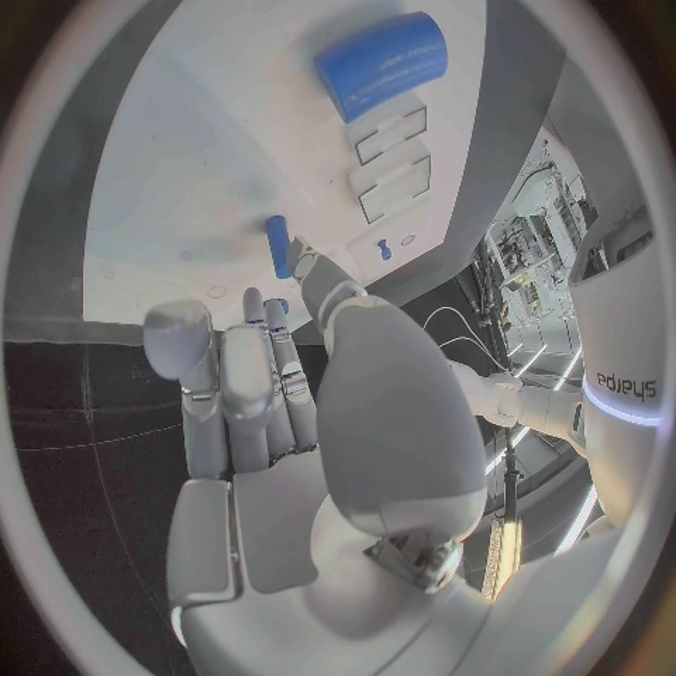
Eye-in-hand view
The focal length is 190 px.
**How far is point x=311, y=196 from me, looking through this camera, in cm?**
13.9 centimetres from the camera.

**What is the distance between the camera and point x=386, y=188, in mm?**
Roughly 132 millimetres.

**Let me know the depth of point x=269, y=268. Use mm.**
I'd say 200 millimetres.

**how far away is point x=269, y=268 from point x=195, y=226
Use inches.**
Best guess: 3.7 inches.

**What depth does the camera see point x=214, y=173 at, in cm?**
I'd say 8.9 centimetres.

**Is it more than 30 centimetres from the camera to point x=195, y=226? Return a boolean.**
false

